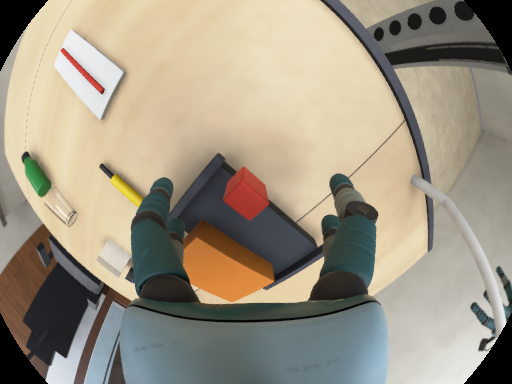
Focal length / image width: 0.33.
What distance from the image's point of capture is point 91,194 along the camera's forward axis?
0.634ft

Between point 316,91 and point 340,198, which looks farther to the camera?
point 316,91

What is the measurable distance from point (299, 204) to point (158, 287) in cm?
19.4

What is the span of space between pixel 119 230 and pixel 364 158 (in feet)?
1.306

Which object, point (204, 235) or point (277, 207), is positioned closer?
point (204, 235)

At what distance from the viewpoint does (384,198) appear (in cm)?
21.6

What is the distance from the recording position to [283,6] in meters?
0.101

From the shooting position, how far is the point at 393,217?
0.236 metres

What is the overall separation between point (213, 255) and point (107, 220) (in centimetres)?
22.1

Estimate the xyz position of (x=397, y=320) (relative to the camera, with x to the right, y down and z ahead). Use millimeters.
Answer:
(1448, 1315, 943)

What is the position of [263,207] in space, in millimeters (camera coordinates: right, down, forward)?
(5, 10, 112)

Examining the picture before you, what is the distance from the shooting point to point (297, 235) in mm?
208

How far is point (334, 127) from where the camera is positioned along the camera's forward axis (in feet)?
0.552

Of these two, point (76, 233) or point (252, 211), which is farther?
point (76, 233)

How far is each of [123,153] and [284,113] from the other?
0.203 m

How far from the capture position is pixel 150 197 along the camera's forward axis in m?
0.085

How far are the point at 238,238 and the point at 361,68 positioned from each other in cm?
25.7

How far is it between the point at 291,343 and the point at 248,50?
0.200m

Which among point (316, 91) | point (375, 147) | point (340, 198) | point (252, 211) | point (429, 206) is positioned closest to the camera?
point (340, 198)

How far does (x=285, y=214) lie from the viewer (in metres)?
0.213

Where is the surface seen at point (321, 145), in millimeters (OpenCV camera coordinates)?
(74, -52, 178)

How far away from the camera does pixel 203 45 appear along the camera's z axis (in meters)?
0.123

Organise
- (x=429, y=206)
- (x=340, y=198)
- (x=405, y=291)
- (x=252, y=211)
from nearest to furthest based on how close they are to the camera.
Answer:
1. (x=340, y=198)
2. (x=252, y=211)
3. (x=429, y=206)
4. (x=405, y=291)
